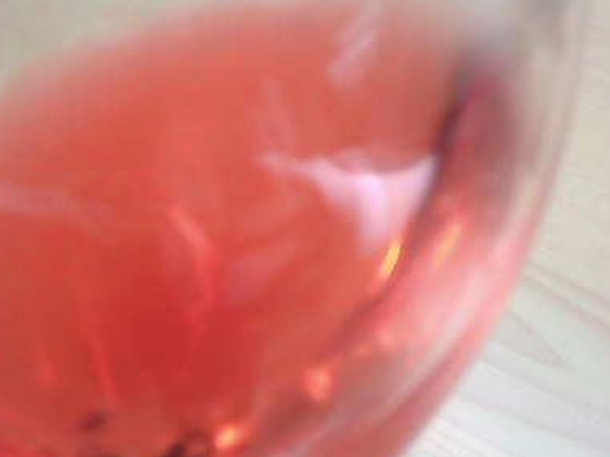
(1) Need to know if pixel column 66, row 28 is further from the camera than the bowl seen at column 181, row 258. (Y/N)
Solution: Y.
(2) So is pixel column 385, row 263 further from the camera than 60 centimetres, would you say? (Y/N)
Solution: N.
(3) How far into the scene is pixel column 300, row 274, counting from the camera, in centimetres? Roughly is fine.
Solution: 30 centimetres.
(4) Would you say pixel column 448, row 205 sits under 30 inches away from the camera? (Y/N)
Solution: Y.
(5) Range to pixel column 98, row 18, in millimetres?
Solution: 420 millimetres.
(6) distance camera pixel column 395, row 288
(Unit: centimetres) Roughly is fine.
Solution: 29 centimetres.
